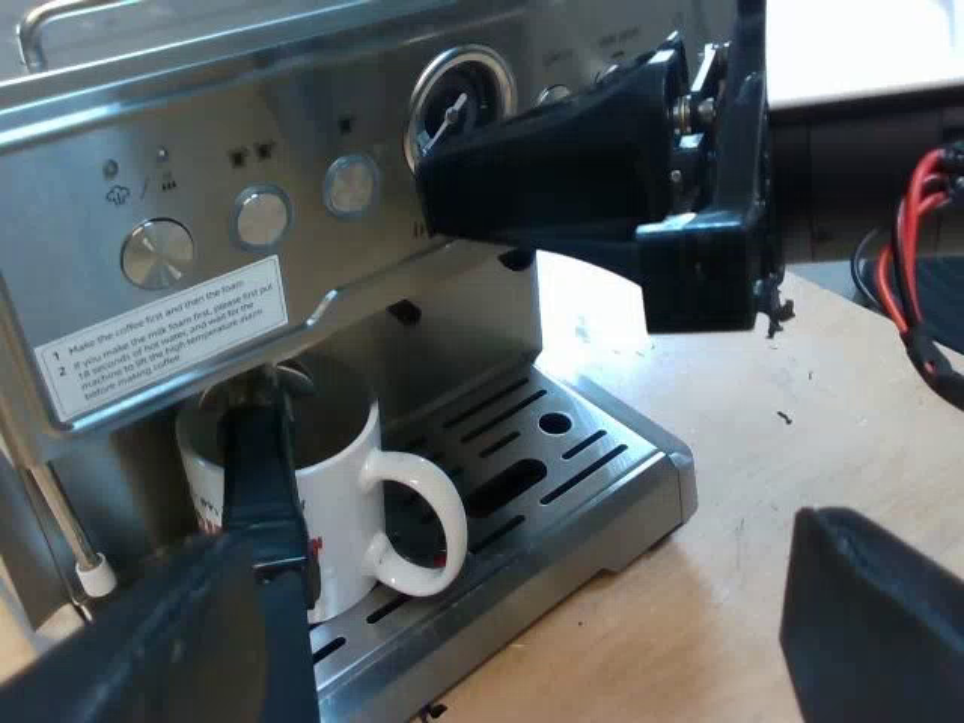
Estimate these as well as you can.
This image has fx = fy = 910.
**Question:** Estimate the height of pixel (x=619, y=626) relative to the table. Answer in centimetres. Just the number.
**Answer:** 0.0

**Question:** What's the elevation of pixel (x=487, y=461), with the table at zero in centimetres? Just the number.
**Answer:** 5.7

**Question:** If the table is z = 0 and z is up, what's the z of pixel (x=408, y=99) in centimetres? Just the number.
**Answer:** 29.3

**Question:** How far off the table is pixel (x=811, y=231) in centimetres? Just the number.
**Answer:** 29.7

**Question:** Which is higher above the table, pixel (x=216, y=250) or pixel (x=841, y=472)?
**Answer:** pixel (x=216, y=250)

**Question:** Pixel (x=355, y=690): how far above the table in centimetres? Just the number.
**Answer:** 5.3

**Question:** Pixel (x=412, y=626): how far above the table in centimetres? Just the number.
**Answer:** 5.6

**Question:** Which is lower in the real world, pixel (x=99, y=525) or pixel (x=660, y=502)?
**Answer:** pixel (x=660, y=502)

